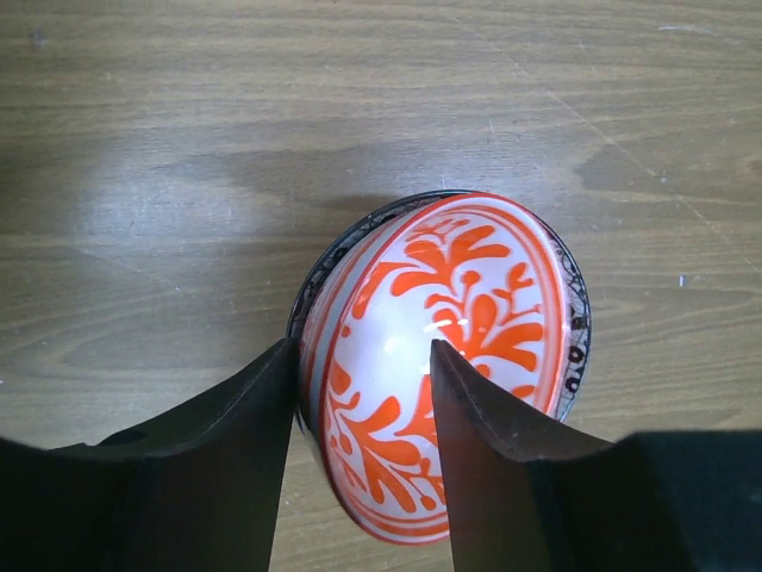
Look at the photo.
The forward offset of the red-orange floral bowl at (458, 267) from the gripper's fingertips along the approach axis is 0.028 metres.
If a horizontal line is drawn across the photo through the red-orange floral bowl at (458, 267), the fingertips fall below it.
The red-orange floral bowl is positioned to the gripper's right.
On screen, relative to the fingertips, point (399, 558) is lower.
